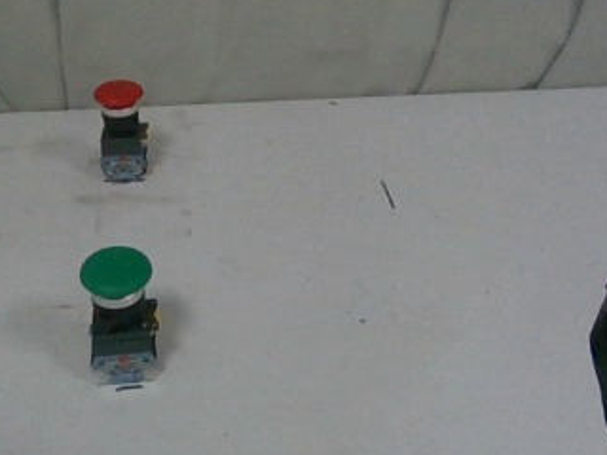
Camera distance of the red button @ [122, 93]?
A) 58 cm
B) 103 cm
A) 58 cm

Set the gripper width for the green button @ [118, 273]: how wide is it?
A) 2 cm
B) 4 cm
B) 4 cm

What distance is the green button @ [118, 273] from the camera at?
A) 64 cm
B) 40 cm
B) 40 cm

